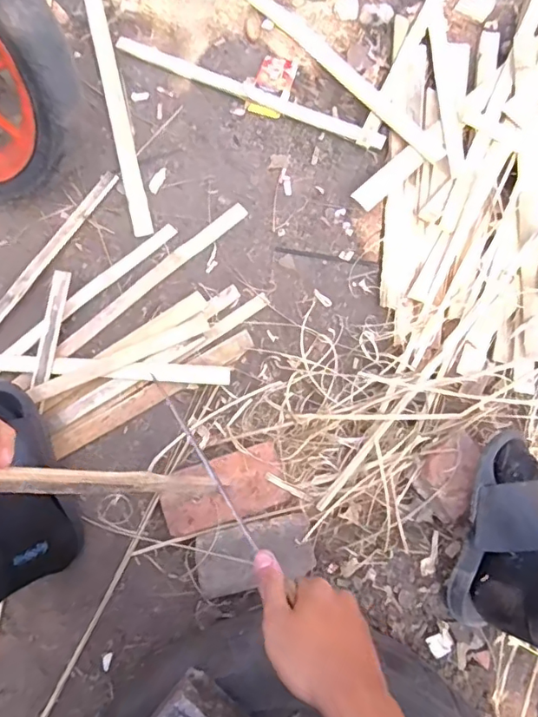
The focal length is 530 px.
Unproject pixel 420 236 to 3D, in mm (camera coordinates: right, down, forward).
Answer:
(239, -192, 831)

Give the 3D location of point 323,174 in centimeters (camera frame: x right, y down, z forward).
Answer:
(9.1, -30.7, 88.1)

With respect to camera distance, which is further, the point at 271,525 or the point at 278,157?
the point at 278,157

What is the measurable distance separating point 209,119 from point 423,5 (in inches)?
17.20

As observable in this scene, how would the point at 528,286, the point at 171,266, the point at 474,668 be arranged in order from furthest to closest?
the point at 171,266
the point at 528,286
the point at 474,668

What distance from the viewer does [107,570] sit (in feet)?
2.470

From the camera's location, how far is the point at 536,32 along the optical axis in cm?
91.7

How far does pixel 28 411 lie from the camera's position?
2.380ft

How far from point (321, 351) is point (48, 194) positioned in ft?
1.729

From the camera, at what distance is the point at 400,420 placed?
0.738 metres

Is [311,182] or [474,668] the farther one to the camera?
[311,182]

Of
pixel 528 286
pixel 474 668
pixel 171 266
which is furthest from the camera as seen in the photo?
pixel 171 266

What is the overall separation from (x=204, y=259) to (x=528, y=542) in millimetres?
609

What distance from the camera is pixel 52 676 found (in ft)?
2.357

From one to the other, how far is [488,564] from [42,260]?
78.8cm

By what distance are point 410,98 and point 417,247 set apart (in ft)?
0.900

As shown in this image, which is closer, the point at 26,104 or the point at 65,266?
the point at 26,104

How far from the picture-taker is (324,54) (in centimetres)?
92.5

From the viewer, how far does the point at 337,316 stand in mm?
823

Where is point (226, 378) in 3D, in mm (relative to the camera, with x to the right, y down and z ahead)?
(-63, 29, 778)

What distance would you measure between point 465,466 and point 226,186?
0.579 m

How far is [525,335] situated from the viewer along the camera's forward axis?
760mm

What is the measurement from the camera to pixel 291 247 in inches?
33.86
